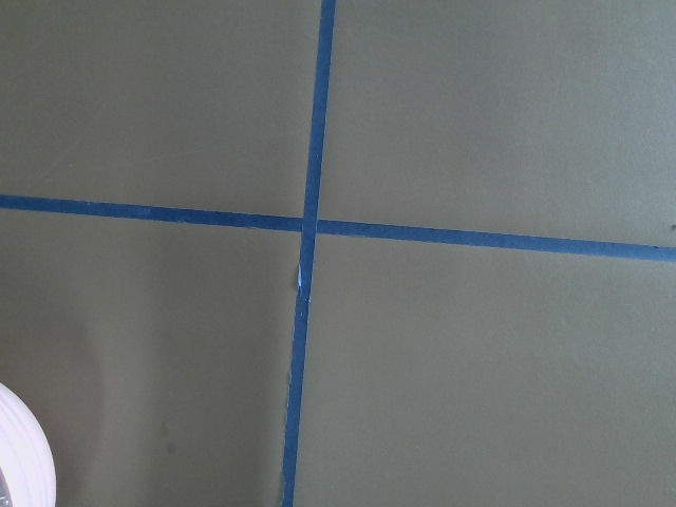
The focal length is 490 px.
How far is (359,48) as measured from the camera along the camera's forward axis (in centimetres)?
35.1

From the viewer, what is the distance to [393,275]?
35.1 cm

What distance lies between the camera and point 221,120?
35.3 cm

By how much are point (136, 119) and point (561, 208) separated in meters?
0.312

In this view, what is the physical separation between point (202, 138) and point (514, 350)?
272mm

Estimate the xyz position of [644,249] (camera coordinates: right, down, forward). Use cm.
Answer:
(21.9, -0.2, 34.9)

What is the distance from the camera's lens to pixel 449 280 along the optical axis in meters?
0.351

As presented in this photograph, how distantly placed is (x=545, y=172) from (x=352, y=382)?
20.5 centimetres

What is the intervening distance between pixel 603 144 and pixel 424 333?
18.6 centimetres

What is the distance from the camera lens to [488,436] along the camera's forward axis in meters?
0.351

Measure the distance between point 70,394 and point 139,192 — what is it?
0.511ft

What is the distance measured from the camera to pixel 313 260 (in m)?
0.352

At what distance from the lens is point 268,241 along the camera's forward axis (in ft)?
1.158

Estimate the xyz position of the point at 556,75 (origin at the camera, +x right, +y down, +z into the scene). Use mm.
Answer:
(155, -126, 348)

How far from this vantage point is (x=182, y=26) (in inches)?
13.91

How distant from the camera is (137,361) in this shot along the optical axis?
1.164 ft

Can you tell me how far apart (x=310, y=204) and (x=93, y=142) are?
0.539ft

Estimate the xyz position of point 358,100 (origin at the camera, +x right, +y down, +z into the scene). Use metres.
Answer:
(0.014, -0.109, 0.351)
